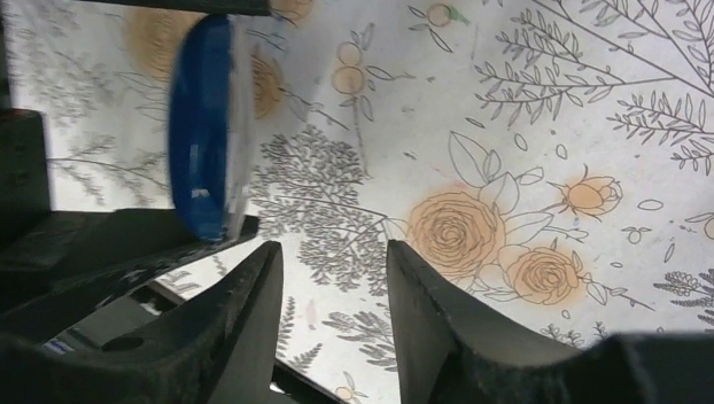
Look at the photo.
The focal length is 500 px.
Seen from the camera, the point at (603, 117) lies at a depth of 18.5 cm.
In this image, the depth of the point at (85, 65) is roughly 21.5 cm.
The depth of the point at (219, 7) is 14.5 cm.
The 3D distance between the point at (172, 241) and the point at (255, 363) comes to 7.9 cm.
